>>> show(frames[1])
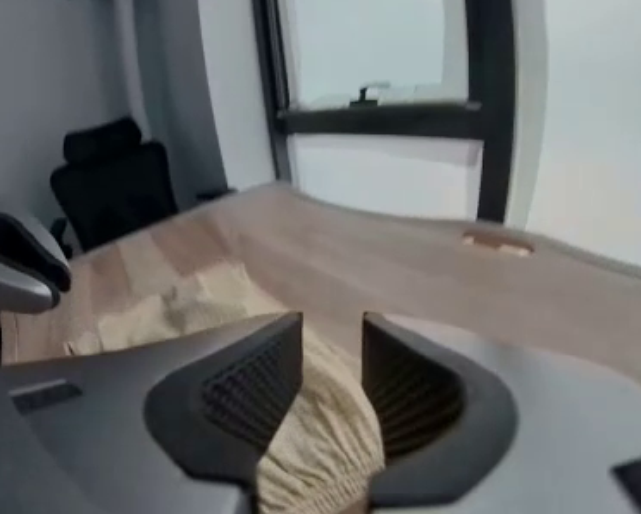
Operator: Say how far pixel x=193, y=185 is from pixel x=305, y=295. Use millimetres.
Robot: approx 1294 millimetres
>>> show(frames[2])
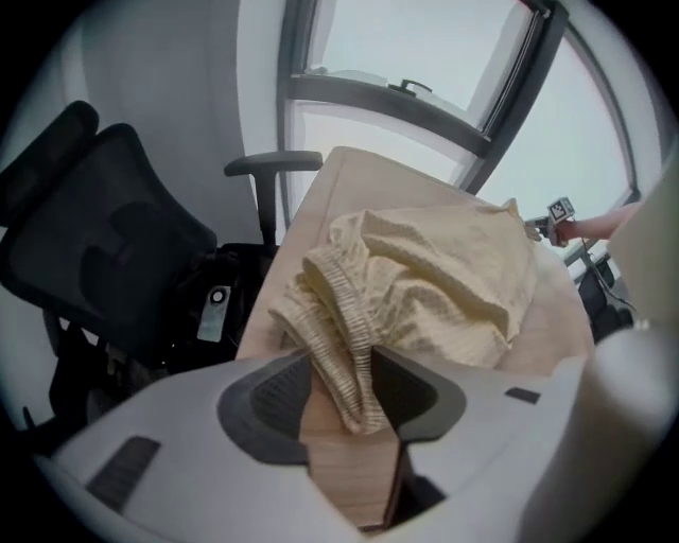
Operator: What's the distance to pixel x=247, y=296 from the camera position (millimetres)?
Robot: Maybe 401 millimetres.
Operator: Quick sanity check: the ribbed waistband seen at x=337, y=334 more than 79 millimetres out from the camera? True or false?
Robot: True.
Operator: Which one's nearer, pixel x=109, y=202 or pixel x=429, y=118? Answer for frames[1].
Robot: Pixel x=429, y=118 sits closer.
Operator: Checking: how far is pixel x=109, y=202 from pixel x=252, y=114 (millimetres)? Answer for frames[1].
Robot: Just about 725 millimetres.
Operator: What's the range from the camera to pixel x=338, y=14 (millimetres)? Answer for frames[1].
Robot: Pixel x=338, y=14 sits about 660 millimetres away.
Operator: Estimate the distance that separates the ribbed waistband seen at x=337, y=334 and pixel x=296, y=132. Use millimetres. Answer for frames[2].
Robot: roughly 870 millimetres
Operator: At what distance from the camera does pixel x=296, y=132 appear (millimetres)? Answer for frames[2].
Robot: The depth is 596 millimetres.
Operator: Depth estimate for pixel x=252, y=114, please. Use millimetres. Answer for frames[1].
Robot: Roughly 986 millimetres from the viewpoint.
